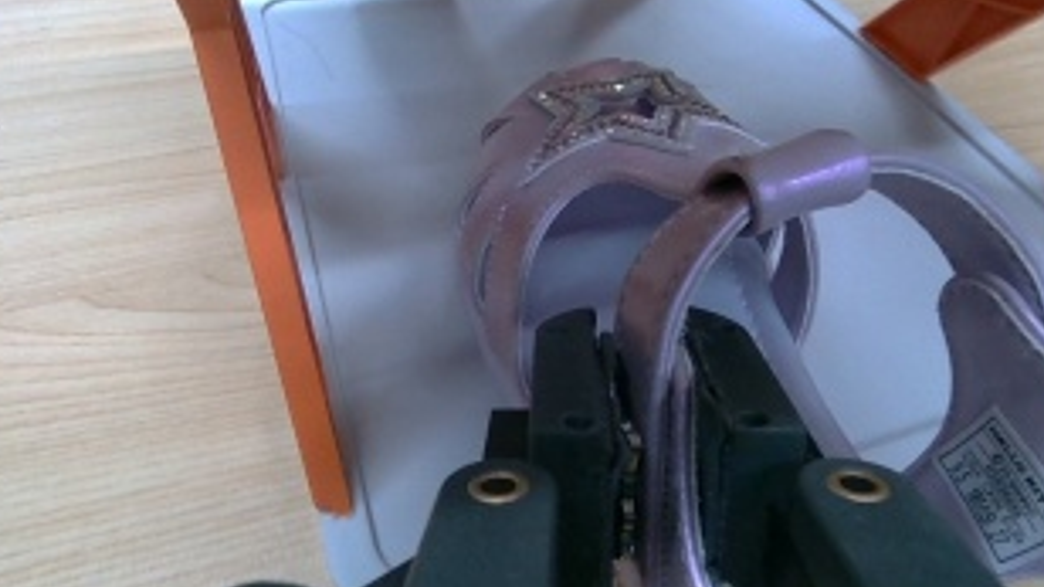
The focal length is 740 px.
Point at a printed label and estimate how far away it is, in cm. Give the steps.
Location: (1011, 497)
Edges: (970, 427), (1041, 551)
Apparent size = √((1041 - 970)² + (551 - 427)²) = 143 px
Physical size ≈ 2.2 cm
Distance from the camera = focal length × physical size / apparent size = 740 × 2.2 / 143 = 11.4 cm
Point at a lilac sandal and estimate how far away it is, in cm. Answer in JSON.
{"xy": [686, 245], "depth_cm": 8.9}
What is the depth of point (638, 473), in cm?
8.8
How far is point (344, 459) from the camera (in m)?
0.15
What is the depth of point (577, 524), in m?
0.08
